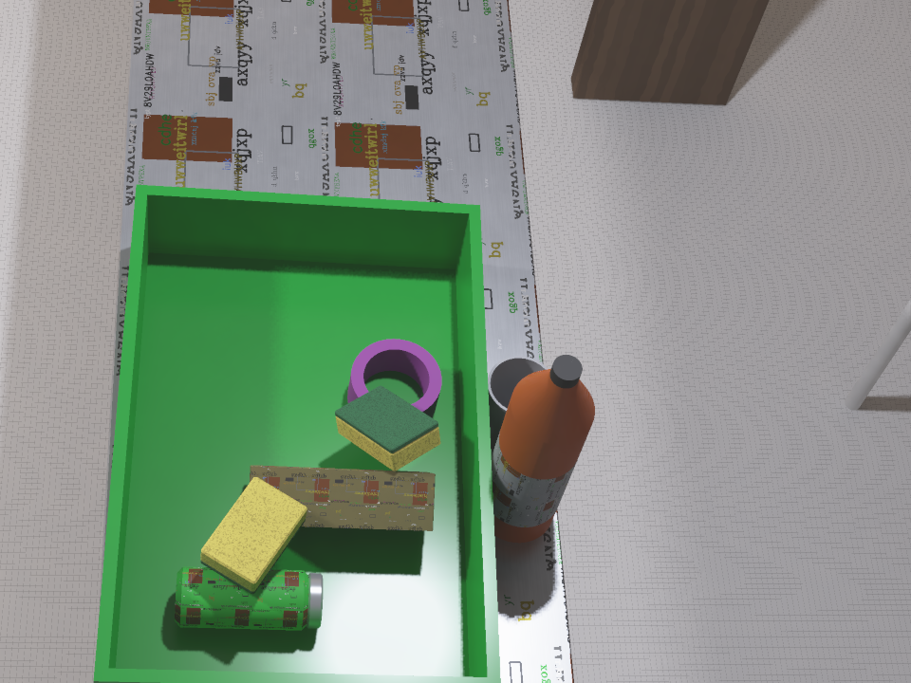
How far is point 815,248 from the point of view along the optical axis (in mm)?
3216

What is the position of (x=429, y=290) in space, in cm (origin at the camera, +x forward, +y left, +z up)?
(212.4, 3.2, 6.2)

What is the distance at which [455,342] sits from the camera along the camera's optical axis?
209.0cm

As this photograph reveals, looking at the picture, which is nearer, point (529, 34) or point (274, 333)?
point (274, 333)

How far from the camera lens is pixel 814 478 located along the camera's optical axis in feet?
9.69

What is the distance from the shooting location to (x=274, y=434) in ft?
6.53

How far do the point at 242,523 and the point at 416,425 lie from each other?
219 millimetres

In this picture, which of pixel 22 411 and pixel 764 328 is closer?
pixel 22 411

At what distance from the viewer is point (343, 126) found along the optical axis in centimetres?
224.5

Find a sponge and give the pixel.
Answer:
(253, 535)

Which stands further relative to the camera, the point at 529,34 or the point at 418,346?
the point at 529,34

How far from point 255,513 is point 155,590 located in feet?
0.51

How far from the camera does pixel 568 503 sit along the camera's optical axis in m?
2.86

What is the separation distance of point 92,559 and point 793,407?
1213mm

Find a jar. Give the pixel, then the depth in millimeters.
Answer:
(245, 609), 1816 millimeters

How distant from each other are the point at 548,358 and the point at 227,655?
1269 mm

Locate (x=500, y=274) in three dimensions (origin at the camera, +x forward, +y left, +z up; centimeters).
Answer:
(215.5, -5.6, 8.3)

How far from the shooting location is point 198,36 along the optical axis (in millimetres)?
2291

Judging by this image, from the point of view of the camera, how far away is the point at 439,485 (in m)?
1.99
